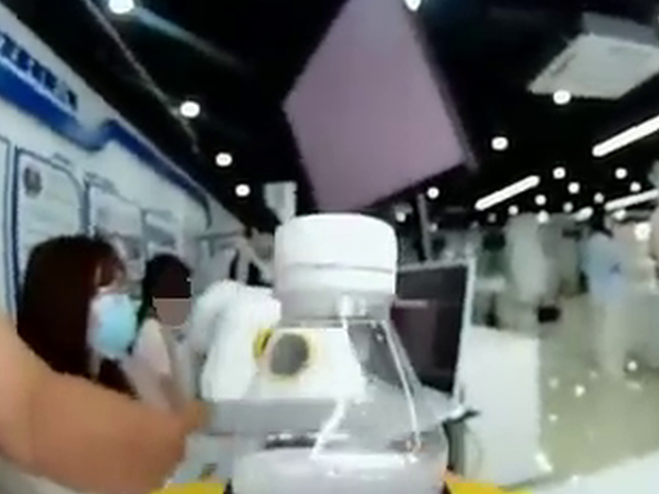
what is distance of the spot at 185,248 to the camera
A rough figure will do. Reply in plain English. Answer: Depth: 4.7 m.
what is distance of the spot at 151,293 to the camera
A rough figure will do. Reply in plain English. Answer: Depth: 1.6 m.
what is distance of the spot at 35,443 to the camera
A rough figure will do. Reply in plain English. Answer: Depth: 0.3 m.
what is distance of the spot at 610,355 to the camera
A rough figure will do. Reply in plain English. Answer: Depth: 3.5 m.
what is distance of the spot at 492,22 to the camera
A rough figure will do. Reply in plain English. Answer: Depth: 2.7 m.
